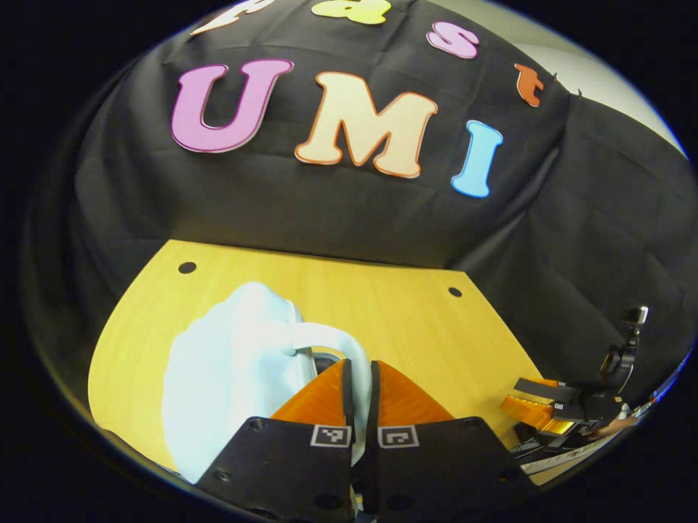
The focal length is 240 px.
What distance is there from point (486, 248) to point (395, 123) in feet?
2.030

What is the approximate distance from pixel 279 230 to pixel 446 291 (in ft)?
1.823

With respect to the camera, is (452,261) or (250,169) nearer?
(250,169)

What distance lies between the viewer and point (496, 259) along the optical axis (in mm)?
814

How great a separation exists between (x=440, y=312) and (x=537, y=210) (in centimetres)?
61.7

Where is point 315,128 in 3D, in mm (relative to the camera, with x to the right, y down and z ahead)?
(-84, -352, 456)

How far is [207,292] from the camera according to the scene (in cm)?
47.2

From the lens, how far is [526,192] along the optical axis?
0.649 meters

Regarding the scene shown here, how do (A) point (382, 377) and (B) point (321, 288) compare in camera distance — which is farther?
(B) point (321, 288)

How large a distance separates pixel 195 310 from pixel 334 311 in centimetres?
32.1

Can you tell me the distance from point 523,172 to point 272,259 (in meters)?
0.931

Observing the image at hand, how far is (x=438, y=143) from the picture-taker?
52.9cm

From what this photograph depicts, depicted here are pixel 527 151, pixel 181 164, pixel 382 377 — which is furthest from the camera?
pixel 527 151

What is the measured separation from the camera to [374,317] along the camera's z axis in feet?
1.743

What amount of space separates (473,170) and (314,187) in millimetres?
482

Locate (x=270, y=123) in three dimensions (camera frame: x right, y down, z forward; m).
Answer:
(-0.188, -0.360, 0.427)

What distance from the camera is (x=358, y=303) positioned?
1.856 ft

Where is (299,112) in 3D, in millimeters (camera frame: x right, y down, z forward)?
(-120, -388, 425)

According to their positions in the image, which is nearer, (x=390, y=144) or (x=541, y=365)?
(x=390, y=144)

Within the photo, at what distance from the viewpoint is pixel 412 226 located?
0.685m

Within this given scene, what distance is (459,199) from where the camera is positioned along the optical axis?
2.129 feet

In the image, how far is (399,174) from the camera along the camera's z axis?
572 mm

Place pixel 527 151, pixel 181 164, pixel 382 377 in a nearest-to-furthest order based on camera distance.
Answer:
pixel 382 377, pixel 181 164, pixel 527 151
